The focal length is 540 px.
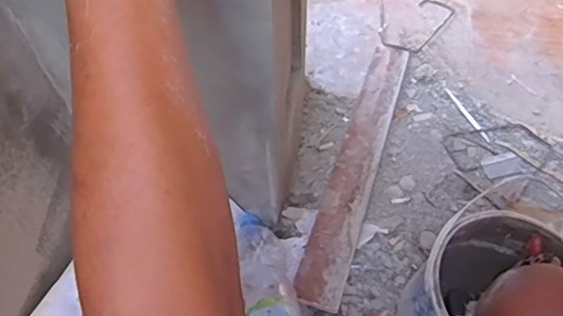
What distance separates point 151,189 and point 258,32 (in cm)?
29.6

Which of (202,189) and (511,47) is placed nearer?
(202,189)

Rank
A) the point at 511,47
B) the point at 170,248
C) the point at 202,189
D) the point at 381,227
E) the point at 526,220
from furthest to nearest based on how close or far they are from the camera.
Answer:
1. the point at 511,47
2. the point at 381,227
3. the point at 526,220
4. the point at 202,189
5. the point at 170,248

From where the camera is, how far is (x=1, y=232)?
0.560 meters

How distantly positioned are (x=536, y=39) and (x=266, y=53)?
791 millimetres

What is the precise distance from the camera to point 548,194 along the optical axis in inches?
33.91

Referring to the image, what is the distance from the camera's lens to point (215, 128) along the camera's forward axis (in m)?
0.661

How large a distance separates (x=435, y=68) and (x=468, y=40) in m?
0.114

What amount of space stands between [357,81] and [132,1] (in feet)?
2.742

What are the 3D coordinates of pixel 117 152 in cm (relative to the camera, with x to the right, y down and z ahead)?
(-7.5, -0.3, 25.0)

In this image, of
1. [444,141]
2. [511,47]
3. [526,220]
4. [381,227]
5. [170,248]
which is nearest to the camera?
[170,248]

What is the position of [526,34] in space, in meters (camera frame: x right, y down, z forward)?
(0.503, -0.253, 1.108)

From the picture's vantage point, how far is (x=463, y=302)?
638mm

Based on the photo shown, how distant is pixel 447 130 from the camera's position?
947mm

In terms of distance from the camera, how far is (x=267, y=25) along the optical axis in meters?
0.501

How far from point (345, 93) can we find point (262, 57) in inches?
20.89

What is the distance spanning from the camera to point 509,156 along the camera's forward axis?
0.906 metres

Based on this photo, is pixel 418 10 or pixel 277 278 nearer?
pixel 277 278

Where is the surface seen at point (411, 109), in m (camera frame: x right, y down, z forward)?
(0.240, -0.091, 1.007)

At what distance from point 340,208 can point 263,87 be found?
30.8cm

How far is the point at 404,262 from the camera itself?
0.780 metres

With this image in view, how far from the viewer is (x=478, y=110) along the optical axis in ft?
3.266

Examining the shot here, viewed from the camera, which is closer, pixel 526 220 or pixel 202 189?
pixel 202 189
